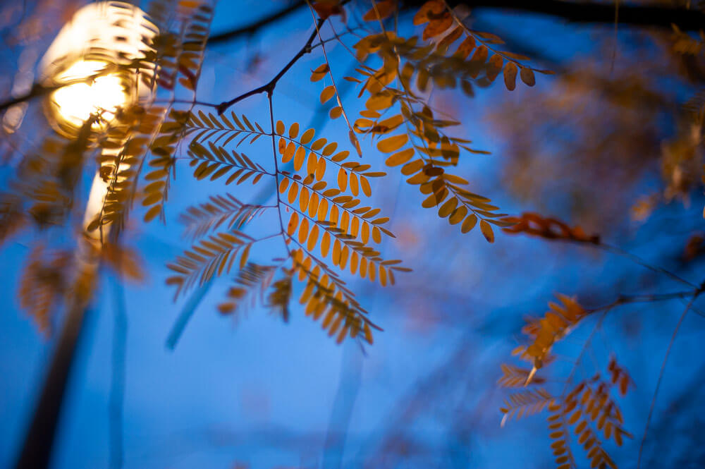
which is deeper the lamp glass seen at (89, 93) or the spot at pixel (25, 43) It's the spot at pixel (25, 43).
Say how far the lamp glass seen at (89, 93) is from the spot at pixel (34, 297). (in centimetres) Just about 121.0 centimetres.
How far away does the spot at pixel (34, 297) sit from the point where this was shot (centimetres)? 210.6 centimetres, roughly.
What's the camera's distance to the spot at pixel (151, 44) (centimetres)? Roughly 116.8 centimetres.
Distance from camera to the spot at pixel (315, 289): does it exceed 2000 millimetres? No.
